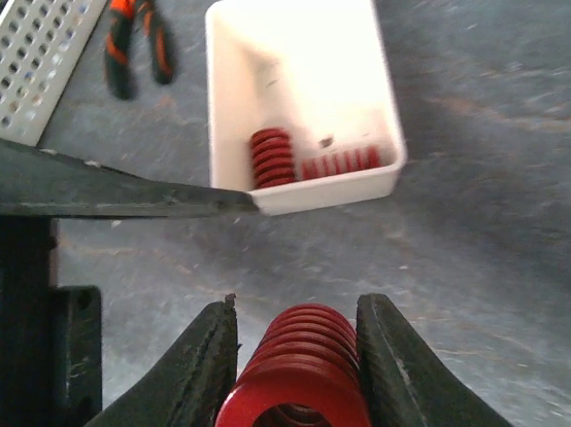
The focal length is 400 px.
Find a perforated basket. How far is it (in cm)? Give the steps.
Location: (29, 29)
Endpoints: (3, 12), (82, 51)
Span in pixels = sqrt((82 - 3)**2 + (51 - 12)**2) = 88 px
True span ~ 7.7 cm
Distance from the camera = focal length * true span / span in pixels = 400 * 7.7 / 88 = 35.0 cm
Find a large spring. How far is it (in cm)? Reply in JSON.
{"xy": [302, 374], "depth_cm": 7.2}
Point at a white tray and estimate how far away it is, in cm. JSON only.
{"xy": [230, 91], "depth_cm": 27.6}
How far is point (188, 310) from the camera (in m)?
0.288
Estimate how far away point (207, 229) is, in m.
0.304
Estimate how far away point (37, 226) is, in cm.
14.0
